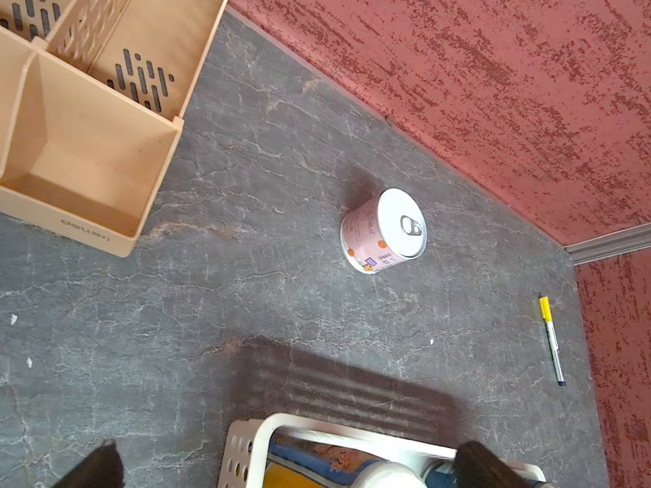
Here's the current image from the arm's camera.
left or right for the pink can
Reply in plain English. Should be right.
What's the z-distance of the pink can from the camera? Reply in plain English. About 356 mm from the camera.
